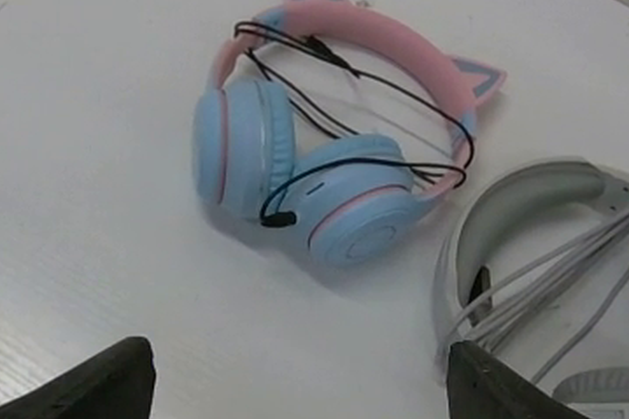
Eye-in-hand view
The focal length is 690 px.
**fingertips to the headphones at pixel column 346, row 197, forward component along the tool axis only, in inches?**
7.5 inches

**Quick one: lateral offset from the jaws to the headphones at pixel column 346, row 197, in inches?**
right by 0.7 inches

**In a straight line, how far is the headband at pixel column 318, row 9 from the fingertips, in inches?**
15.4 inches

